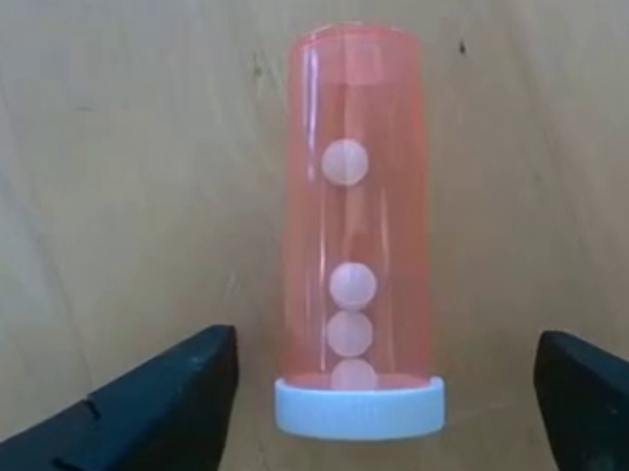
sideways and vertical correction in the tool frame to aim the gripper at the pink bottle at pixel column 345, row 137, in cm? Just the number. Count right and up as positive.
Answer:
(-0.6, 3.6)
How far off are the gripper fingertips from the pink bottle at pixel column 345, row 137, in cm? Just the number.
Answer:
3.8
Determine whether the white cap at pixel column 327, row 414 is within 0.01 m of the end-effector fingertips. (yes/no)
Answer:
No.
